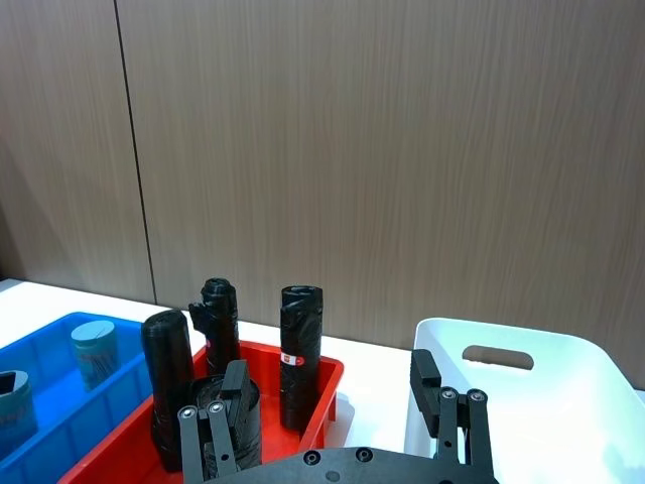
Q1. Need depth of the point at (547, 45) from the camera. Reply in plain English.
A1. About 0.444 m from the camera.

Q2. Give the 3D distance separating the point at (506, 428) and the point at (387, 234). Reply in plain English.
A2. About 0.280 m.

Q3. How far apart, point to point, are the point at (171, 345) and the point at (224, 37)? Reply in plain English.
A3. It comes to 0.430 m.

